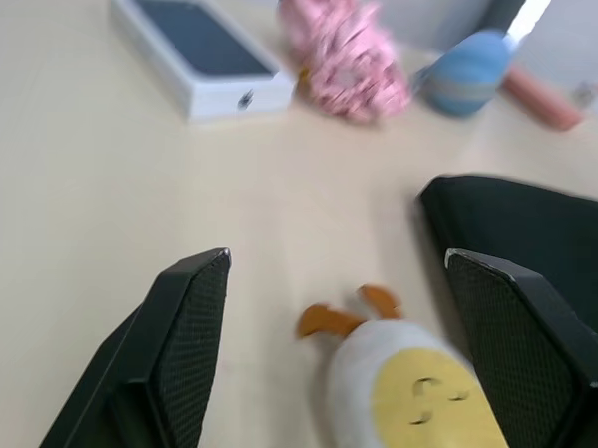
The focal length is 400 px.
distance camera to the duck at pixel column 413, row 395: 13.4 centimeters
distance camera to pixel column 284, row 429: 15.1 centimeters
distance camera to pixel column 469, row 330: 9.3 centimeters
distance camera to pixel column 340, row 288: 21.1 centimeters
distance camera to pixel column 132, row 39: 33.6 centimeters
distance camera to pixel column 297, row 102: 36.1 centimeters
